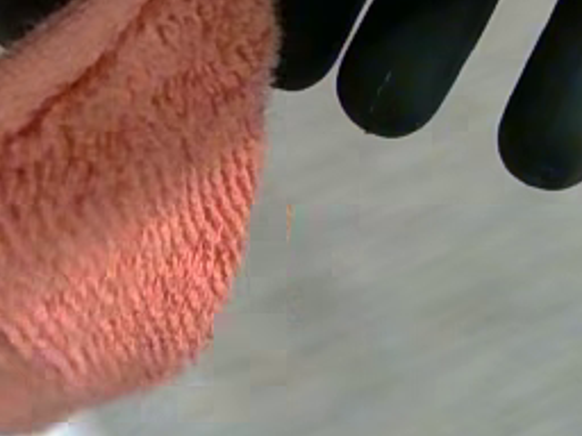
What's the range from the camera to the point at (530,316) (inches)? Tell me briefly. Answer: The point at (530,316) has a depth from the camera of 20.4 in.
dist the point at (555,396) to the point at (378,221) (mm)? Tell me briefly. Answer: Straight-line distance, the point at (555,396) to the point at (378,221): 142 mm.
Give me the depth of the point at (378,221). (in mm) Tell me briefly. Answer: The point at (378,221) sits 522 mm from the camera.
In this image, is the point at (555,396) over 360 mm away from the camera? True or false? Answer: True.
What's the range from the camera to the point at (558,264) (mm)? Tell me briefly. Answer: The range from the camera to the point at (558,264) is 514 mm.
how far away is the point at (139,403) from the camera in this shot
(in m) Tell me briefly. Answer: Looking through the camera, the point at (139,403) is about 0.546 m away.
